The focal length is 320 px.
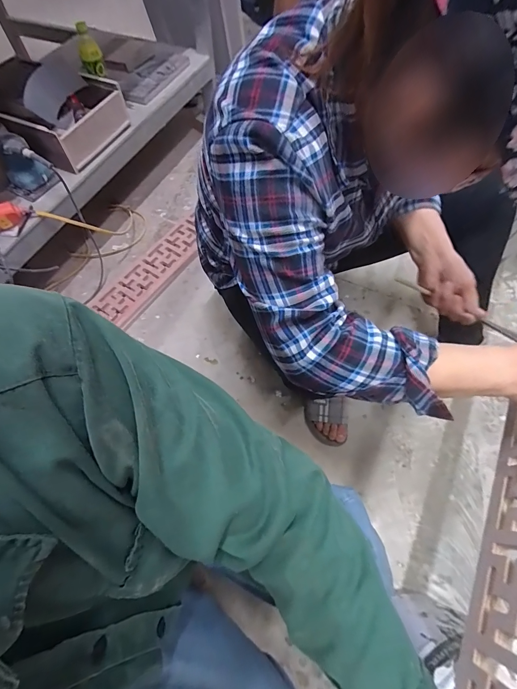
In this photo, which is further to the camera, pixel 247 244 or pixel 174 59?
pixel 174 59

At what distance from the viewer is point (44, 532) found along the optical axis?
168 mm

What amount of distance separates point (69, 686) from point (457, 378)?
44.1 cm

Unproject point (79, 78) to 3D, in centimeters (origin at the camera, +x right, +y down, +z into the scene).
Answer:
(-56.8, -84.4, 97.7)

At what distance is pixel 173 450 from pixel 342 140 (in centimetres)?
35.6

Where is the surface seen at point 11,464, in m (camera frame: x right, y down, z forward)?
(-0.126, 0.061, 0.157)

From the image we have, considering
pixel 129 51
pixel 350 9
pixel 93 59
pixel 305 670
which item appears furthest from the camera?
pixel 129 51

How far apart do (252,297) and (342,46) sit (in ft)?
0.81

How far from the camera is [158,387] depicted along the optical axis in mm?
203

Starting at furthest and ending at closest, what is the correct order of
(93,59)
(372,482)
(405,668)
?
(93,59) > (372,482) > (405,668)

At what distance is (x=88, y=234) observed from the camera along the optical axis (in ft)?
3.58

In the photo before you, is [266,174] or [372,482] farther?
[372,482]

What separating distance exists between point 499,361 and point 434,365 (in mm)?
79

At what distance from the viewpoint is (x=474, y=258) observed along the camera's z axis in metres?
0.74

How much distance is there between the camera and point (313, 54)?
12.21 inches

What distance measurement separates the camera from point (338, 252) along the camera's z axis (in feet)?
1.56

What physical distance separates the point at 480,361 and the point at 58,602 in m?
0.46

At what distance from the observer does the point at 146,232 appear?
3.888 ft

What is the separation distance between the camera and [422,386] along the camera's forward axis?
359 mm

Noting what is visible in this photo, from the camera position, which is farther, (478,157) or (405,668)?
(478,157)

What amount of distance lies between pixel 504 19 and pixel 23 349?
1.119ft

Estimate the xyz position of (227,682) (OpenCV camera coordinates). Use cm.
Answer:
(-4.2, 44.6, 42.3)

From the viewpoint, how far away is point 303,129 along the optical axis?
312 mm
